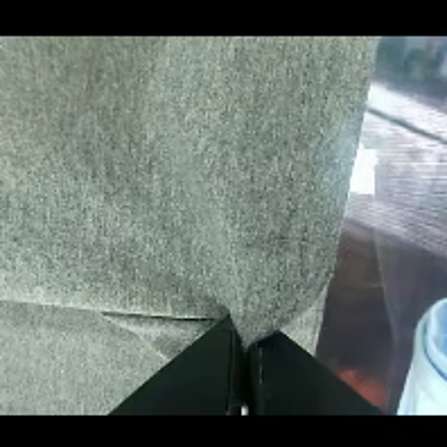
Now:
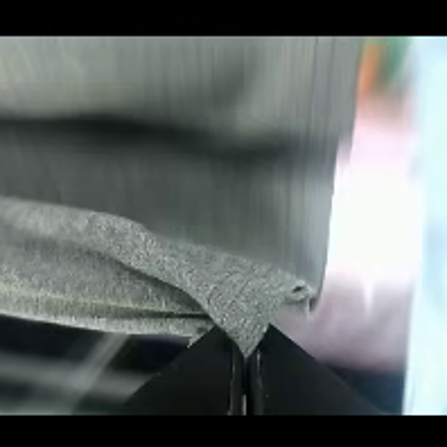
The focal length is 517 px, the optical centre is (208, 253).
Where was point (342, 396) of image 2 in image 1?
on the gripper
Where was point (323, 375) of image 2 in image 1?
on the gripper
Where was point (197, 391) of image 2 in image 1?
on the gripper
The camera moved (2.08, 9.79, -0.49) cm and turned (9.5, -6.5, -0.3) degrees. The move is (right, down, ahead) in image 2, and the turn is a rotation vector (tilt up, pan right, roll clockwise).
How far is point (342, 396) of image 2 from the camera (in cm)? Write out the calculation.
Same point in image 1: it moves with the camera, so can't triangulate
Depth ~ 10.8 cm
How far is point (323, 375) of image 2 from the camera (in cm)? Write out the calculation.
Same point in image 1: it moves with the camera, so can't triangulate
Depth ~ 11.9 cm
